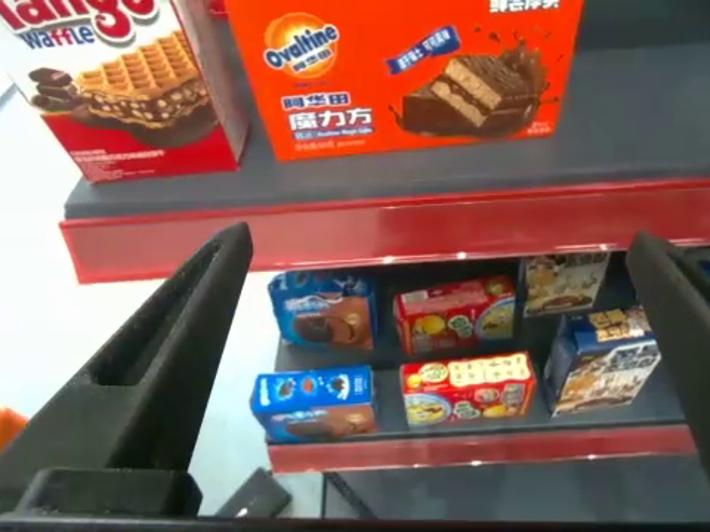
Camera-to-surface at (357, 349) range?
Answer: Roughly 63 cm.
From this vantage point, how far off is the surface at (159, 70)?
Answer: Roughly 24 cm.
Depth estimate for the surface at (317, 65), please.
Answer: Roughly 25 cm.
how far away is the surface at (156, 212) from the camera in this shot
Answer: Roughly 28 cm.
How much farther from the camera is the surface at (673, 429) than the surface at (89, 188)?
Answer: Roughly 23 cm.
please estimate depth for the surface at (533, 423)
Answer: Roughly 54 cm.
